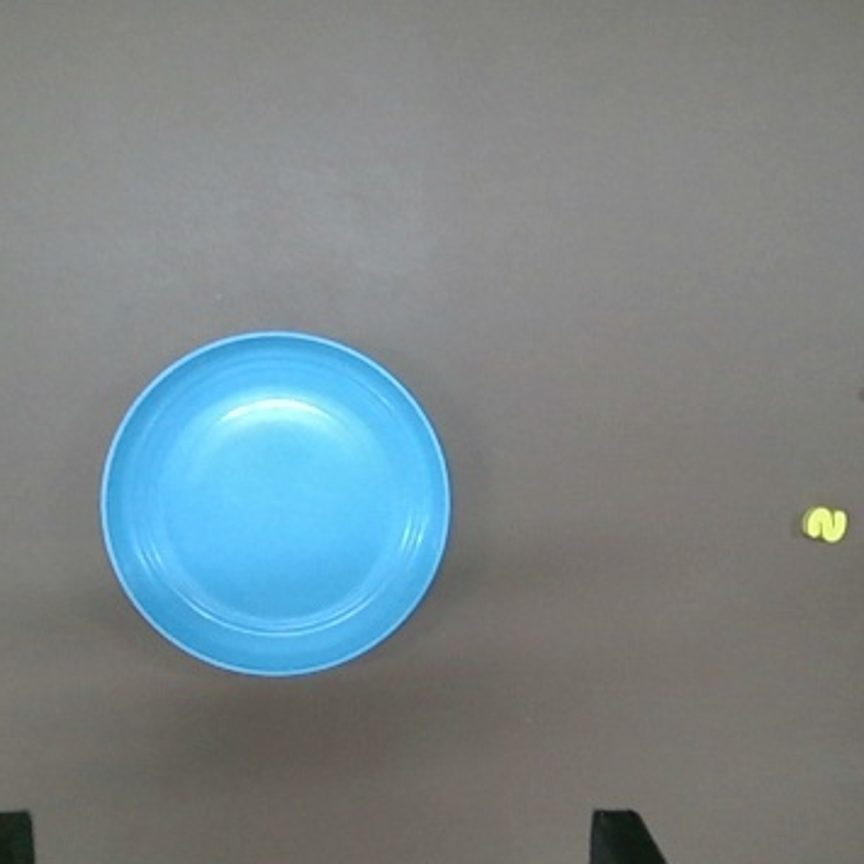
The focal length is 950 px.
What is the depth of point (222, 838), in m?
0.579
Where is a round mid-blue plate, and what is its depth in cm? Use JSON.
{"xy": [278, 475], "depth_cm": 55.3}
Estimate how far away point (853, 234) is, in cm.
57.1
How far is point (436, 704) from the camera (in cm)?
58.1
